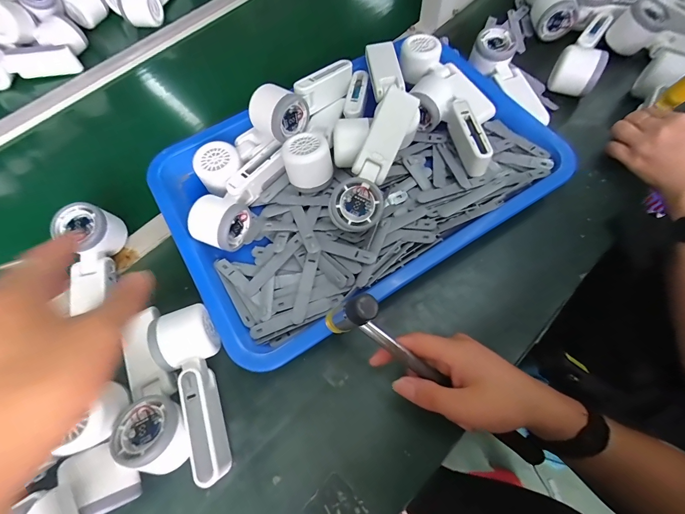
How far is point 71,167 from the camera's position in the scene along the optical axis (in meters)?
0.768

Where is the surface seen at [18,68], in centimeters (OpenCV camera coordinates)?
(-56.6, -32.9, 56.8)

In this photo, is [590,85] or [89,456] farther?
[590,85]

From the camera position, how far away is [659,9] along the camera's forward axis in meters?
0.485

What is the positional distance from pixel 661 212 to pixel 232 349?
484mm

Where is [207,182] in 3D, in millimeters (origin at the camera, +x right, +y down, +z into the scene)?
(-168, -93, 403)

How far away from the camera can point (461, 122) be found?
407 mm

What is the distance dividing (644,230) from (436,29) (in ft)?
1.494

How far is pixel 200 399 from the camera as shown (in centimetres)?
30.7

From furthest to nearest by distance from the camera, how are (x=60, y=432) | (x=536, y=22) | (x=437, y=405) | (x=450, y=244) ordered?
(x=536, y=22)
(x=450, y=244)
(x=437, y=405)
(x=60, y=432)

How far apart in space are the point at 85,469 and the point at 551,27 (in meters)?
0.833

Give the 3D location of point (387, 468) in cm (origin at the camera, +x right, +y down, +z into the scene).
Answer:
(4.4, 20.5, 31.5)

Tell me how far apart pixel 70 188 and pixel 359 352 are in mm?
823

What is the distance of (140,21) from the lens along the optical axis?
0.611 metres

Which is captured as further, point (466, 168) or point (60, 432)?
point (466, 168)

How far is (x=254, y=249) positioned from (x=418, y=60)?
35.6 cm

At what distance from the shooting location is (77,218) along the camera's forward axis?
38.2 cm

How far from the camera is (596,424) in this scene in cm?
29.2

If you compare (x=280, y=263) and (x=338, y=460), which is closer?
(x=338, y=460)

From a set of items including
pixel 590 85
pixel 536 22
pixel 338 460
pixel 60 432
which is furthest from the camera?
pixel 536 22

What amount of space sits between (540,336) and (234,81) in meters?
1.792

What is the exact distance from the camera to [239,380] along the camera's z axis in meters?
0.349

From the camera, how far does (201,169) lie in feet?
1.309
